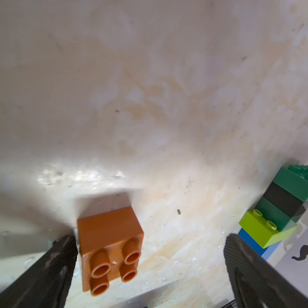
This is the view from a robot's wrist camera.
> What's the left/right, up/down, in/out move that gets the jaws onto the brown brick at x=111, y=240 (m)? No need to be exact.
left by 0.02, up by 0.01 and back by 0.01
